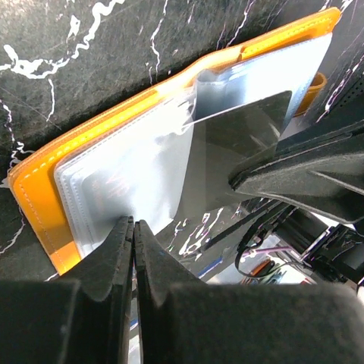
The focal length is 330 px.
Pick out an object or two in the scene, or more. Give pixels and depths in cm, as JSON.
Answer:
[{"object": "dark glossy credit card", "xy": [228, 155], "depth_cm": 15.6}]

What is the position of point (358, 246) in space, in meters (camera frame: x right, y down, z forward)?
(0.237, 0.088, 0.477)

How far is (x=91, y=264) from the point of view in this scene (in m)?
0.088

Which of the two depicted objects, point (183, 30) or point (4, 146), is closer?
point (4, 146)

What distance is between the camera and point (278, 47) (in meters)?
0.140

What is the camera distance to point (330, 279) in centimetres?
47.5

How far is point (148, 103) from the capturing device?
0.368 ft

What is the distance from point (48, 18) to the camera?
0.243ft

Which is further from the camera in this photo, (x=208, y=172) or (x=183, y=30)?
(x=208, y=172)

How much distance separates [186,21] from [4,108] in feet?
0.213

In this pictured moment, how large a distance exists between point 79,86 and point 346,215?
16.7 centimetres

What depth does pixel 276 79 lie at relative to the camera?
0.150 meters

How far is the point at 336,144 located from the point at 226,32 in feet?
0.248

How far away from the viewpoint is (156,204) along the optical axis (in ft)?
0.512

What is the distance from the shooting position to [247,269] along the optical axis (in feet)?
2.232

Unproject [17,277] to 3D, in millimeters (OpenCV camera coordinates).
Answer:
(-71, 42, 134)

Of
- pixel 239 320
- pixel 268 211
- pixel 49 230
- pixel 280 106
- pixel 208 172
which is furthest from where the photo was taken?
pixel 268 211

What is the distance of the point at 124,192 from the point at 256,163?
0.072 meters
